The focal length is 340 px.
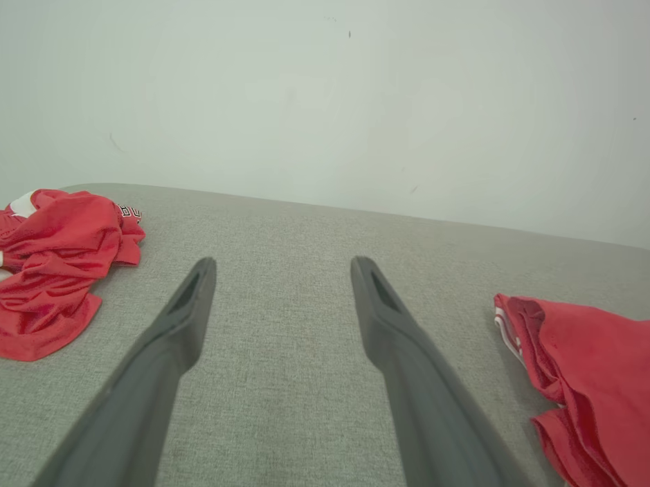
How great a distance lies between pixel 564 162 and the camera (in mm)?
706

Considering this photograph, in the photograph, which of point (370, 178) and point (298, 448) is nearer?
point (298, 448)

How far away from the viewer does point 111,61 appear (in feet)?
1.73

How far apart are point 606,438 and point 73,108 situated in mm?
791

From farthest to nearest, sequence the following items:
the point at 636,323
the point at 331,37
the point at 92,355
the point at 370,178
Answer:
1. the point at 370,178
2. the point at 331,37
3. the point at 636,323
4. the point at 92,355

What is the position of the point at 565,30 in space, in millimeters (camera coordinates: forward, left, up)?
(602, -398, 356)

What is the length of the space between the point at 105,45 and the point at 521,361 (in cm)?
71.0

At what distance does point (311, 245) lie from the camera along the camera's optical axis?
0.37 m

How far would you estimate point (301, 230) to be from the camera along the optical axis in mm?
399

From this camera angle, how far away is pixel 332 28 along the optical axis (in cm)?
56.0

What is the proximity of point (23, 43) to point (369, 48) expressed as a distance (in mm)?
582

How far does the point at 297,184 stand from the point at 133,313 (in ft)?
1.55

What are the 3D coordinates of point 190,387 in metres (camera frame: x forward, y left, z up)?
(0.197, 0.084, -0.091)

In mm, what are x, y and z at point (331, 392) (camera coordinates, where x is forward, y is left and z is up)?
(216, -4, -97)

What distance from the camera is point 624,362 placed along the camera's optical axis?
10.08 inches

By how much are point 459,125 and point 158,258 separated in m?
0.58

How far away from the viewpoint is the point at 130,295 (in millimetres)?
249

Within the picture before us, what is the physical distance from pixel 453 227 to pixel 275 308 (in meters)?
0.34

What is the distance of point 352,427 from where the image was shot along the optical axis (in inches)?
7.89

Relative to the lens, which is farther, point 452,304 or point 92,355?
point 452,304

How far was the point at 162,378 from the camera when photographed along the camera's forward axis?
0.07 m

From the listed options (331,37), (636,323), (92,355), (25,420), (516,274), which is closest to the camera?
(25,420)

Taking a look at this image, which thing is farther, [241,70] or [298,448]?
[241,70]
